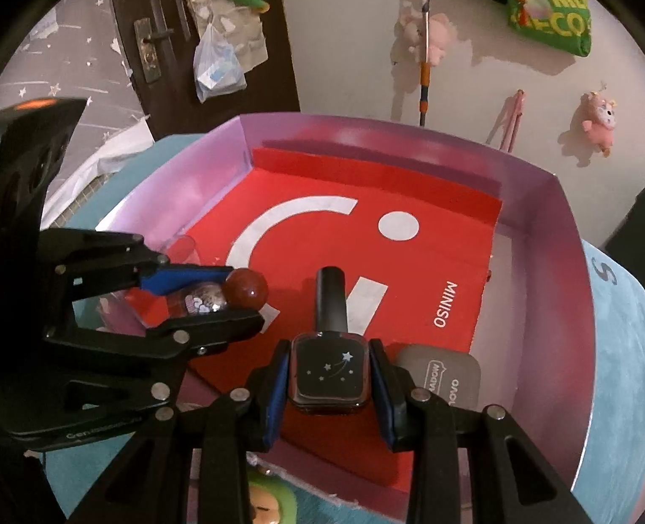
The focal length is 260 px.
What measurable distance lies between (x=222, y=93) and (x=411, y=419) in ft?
3.419

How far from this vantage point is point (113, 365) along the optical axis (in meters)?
0.068

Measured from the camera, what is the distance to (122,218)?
0.563 ft

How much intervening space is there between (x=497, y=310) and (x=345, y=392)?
4.80 inches

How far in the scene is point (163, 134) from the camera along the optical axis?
2.264 feet

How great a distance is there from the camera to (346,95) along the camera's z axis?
1075mm

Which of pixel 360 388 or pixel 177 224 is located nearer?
pixel 360 388

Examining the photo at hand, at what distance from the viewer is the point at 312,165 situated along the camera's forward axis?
24.0 cm

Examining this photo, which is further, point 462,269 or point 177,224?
point 177,224

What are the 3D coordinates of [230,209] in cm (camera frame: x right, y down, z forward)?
(-9.1, -5.2, 24.1)

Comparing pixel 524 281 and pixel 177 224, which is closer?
pixel 524 281

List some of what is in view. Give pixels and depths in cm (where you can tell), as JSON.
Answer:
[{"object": "dark square bottle", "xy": [330, 374], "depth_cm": 10.0}, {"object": "gray case", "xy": [446, 376], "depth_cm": 10.6}, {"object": "green toy", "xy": [264, 511]}, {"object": "blue tabletop", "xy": [623, 367]}]

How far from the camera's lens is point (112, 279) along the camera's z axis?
0.341 feet

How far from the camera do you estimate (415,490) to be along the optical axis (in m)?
0.040

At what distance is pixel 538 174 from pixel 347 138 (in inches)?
6.50

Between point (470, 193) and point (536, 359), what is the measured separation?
5.22 inches

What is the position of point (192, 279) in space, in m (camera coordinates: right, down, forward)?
(-0.073, 0.009, 0.132)

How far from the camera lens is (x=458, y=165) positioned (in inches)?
6.95
